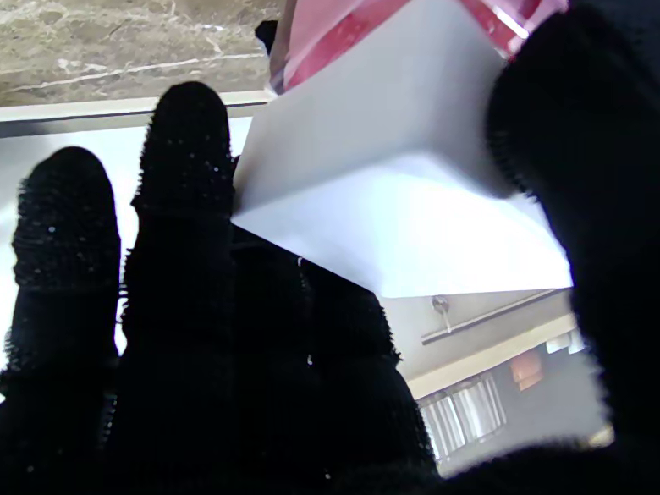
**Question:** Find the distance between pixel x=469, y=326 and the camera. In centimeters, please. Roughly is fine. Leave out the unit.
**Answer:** 74

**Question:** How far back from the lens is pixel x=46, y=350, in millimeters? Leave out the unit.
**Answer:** 90

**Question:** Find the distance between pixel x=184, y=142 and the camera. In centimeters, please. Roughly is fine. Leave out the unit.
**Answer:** 10

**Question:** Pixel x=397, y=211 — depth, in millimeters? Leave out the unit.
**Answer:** 93

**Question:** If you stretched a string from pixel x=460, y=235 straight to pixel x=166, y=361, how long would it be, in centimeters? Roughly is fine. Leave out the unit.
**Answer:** 6

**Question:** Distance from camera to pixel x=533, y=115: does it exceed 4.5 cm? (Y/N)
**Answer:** Y

